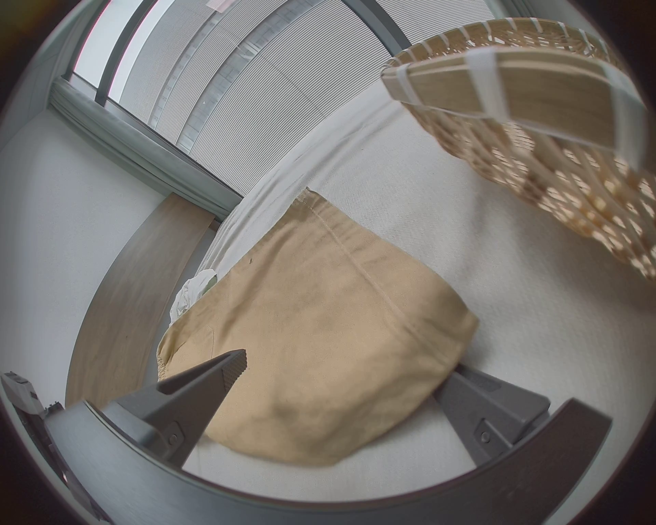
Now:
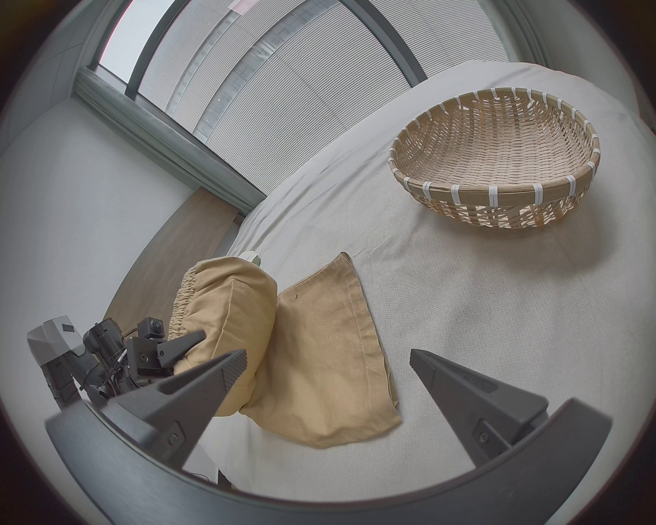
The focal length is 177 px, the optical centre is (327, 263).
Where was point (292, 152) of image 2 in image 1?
[269, 147]
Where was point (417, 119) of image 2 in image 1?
[426, 41]
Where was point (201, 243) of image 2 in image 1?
[172, 256]
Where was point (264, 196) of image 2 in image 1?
[242, 198]
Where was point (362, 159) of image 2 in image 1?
[342, 136]
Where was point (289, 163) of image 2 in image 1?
[266, 159]
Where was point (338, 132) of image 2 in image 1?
[319, 120]
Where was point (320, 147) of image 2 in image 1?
[300, 139]
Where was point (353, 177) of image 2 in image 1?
[327, 160]
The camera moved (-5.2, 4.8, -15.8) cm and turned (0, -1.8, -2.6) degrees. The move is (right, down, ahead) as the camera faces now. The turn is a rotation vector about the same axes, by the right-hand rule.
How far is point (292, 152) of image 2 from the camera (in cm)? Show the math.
Match in image 1: (269, 147)
Lens distortion: too large to triangulate
Depth ≈ 111.7 cm
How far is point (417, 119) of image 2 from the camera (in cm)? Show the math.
Match in image 1: (426, 41)
Lens distortion: too large to triangulate
Depth ≈ 22.9 cm
